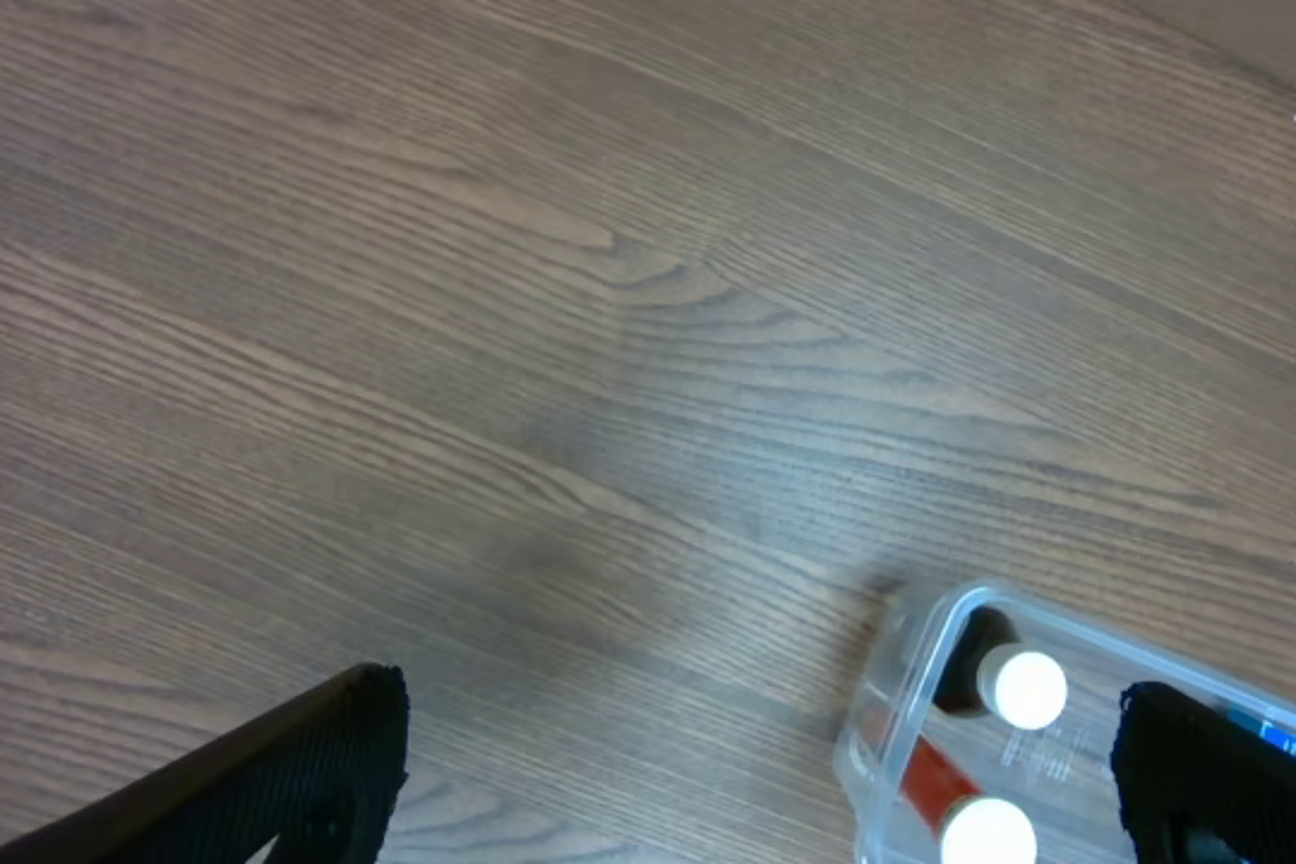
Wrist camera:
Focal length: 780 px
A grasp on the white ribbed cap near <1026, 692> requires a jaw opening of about 0.035 m.
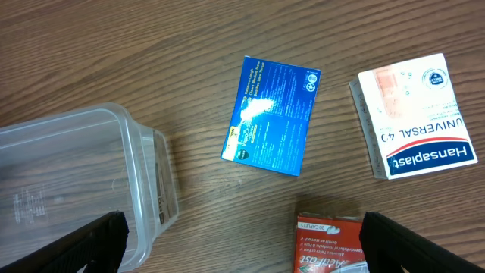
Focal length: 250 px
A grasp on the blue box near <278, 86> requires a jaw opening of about 0.075 m.
